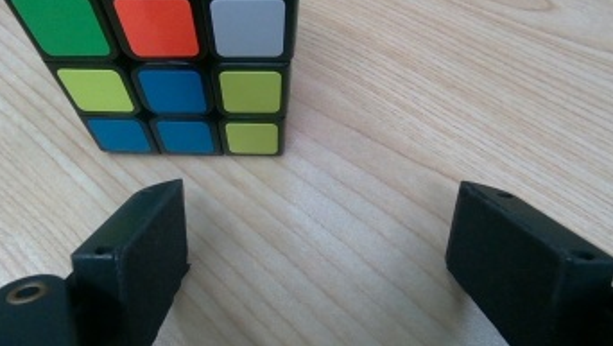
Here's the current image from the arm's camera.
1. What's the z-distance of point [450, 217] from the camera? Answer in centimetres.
11.2 centimetres
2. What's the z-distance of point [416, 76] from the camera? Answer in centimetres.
14.0 centimetres
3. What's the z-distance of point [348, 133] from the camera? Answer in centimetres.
12.6 centimetres
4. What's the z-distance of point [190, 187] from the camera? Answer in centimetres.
11.2 centimetres
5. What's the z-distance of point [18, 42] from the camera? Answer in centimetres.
14.0 centimetres
